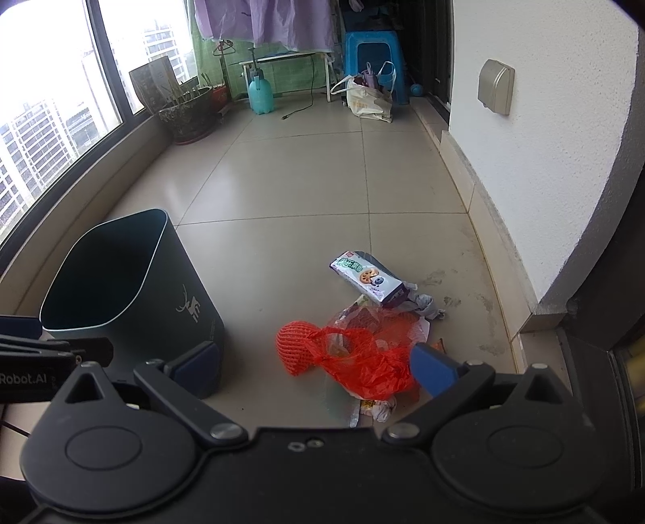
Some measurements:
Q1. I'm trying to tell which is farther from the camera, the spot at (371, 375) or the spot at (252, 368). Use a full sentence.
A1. Between the spot at (371, 375) and the spot at (252, 368), the more distant from the lens is the spot at (252, 368).

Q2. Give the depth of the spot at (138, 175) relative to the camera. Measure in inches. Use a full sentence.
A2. The range from the camera to the spot at (138, 175) is 49.0 in.

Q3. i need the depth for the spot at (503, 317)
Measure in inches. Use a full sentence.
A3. The distance from the camera to the spot at (503, 317) is 21.0 in.

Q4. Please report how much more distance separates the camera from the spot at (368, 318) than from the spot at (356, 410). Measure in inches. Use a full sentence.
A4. Along the optical axis, the spot at (368, 318) is offset behind the spot at (356, 410) by 3.3 in.

